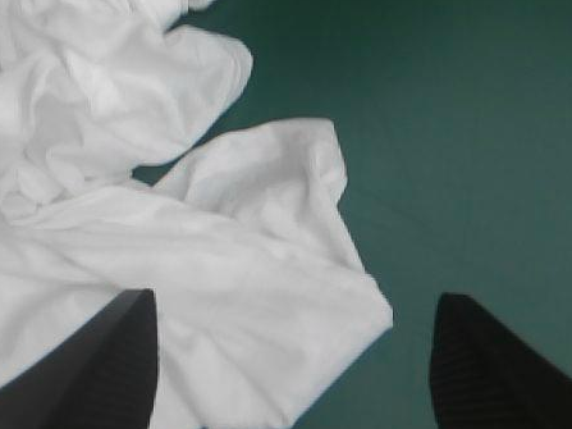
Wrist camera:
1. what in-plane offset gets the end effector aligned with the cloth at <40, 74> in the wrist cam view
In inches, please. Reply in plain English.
For the TCP to aim directly at the cloth at <40, 74>, the required in-plane correction is 4.7 inches to the left and 0.4 inches up.
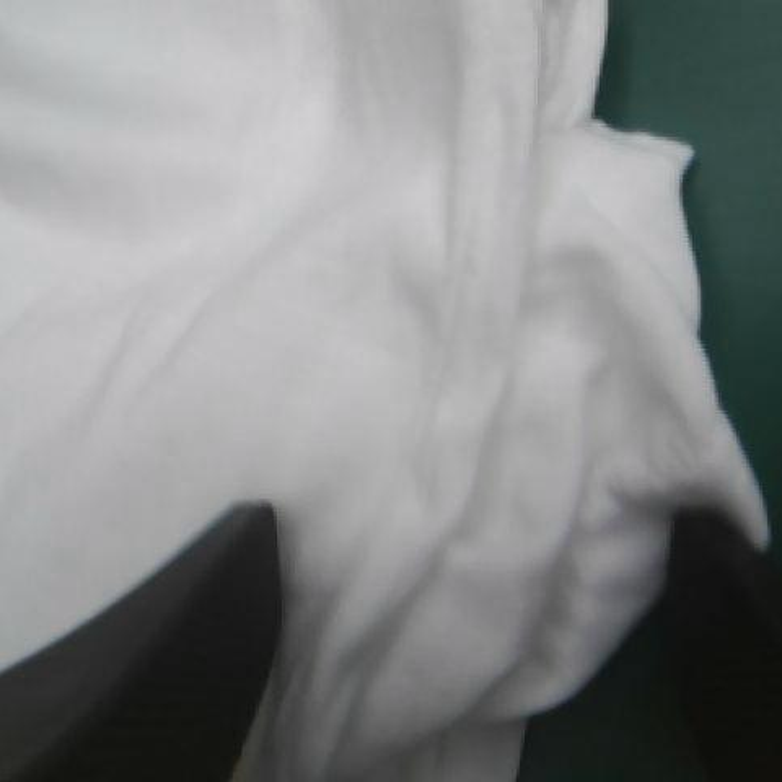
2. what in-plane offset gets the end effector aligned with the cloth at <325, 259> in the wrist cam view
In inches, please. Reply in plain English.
For the TCP to aim directly at the cloth at <325, 259>, the required in-plane correction is 1.0 inches to the left and 1.6 inches up.
